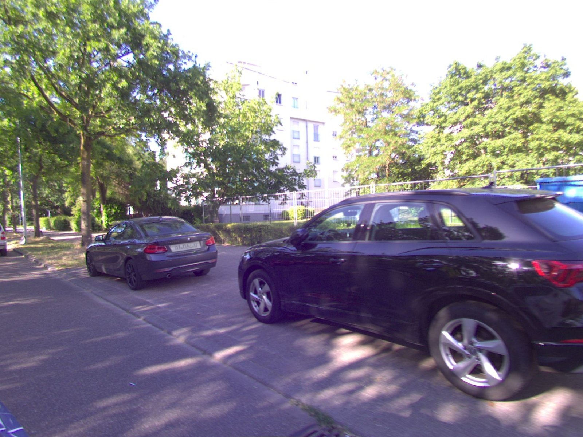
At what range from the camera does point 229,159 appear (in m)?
20.2

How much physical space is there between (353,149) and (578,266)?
2961cm

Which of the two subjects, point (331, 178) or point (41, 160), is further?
point (331, 178)

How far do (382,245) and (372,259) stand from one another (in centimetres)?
16

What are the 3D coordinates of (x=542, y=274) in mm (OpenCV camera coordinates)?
(1639, 356, 2463)

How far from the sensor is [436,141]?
23.7 m

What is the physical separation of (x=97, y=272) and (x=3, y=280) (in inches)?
118

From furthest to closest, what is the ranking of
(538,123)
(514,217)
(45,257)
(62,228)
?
(62,228) → (538,123) → (45,257) → (514,217)

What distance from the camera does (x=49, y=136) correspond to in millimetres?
19070

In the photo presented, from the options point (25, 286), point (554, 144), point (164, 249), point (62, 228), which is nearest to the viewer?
point (164, 249)

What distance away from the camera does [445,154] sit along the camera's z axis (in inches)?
961

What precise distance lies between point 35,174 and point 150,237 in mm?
19477

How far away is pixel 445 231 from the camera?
3024 mm

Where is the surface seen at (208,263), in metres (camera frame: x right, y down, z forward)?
(-1.76, 0.93, 7.60)

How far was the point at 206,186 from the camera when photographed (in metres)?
19.2

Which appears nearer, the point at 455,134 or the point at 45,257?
the point at 45,257

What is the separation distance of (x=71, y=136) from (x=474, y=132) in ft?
75.6

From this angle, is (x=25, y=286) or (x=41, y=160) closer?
(x=25, y=286)

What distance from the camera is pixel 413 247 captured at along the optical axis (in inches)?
122

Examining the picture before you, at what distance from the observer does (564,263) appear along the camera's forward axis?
8.07ft

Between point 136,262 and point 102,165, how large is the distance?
2358 cm

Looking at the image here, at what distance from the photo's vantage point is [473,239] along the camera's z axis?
9.20ft

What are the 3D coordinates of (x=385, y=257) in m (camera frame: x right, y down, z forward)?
(0.84, 0.34, 3.32)
